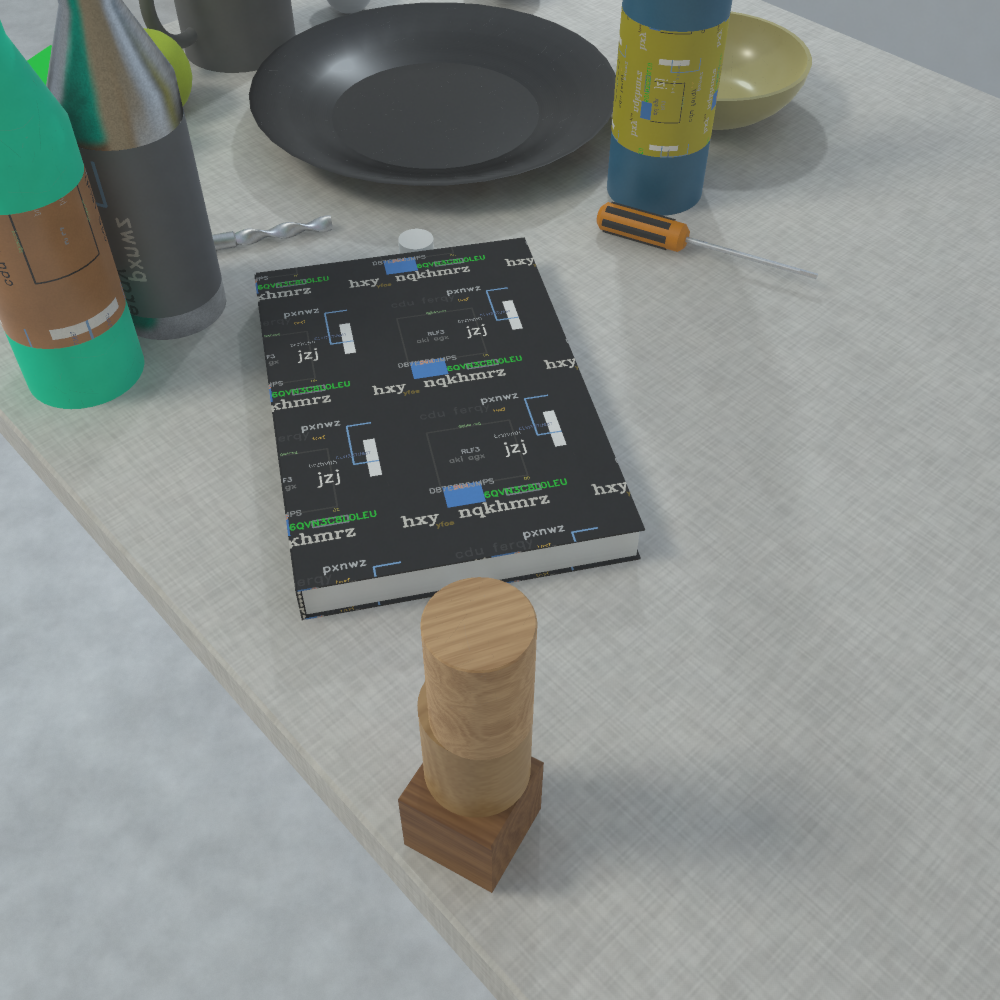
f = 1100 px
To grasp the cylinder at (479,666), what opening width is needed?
3.2cm
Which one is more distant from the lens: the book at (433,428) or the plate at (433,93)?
the plate
